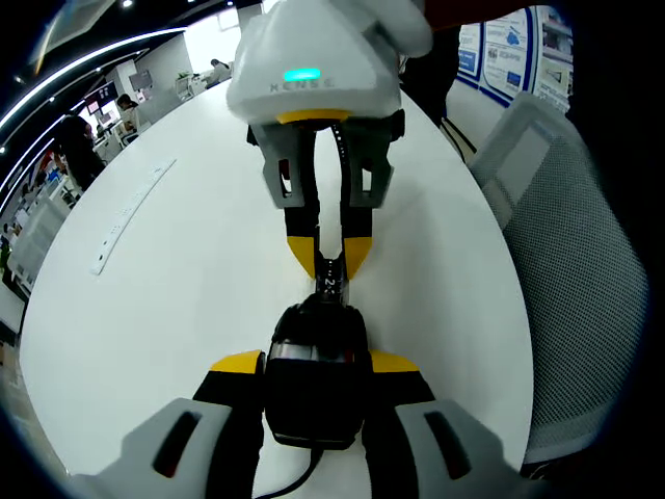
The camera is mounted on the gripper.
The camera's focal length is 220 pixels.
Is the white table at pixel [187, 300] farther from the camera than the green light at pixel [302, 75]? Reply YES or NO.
YES
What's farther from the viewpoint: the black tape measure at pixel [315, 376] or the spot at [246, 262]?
The spot at [246, 262]
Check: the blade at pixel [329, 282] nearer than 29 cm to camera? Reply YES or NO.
YES
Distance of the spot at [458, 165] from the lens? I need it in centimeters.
About 28.9 cm
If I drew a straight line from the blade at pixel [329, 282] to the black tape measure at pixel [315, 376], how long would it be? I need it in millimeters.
About 107 mm
